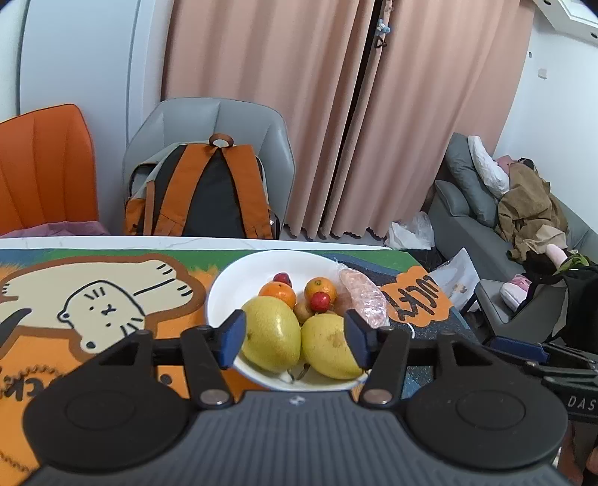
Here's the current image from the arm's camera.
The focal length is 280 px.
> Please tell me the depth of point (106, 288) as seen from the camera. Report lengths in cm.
29.9 cm
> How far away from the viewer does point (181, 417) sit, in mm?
49 mm
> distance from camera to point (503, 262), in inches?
52.0 in
